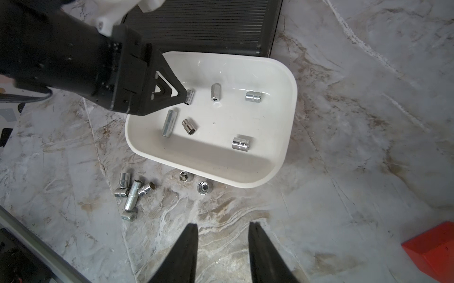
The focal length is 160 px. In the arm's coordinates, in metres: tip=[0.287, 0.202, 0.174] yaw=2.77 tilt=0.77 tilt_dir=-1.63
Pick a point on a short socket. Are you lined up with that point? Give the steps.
Short socket: at (186, 179)
Spot straight below the gripper: (253, 204)
Offset right in the picture ≈ -0.106 m
Offset up in the picture ≈ 0.034 m
Picture right, in the arm's axes = (cos(yaw), sin(yaw)) = (cos(2.77), sin(2.77)) = (-0.932, 0.363)
Picture up, in the arm's axes = (-sin(yaw), cos(yaw)) = (-0.363, -0.932)
Move = offset right × picture right + offset up × picture up = -0.106 × (-0.932, 0.363) + 0.034 × (-0.363, -0.932) = (0.086, -0.070) m
New position = tip + move = (0.287, 0.202) + (0.086, -0.070) = (0.373, 0.132) m
Distance to move = √(0.086² + (-0.070)²) = 0.111 m
Lined up (within 0.02 m)? 0.111 ≥ 0.02, so no
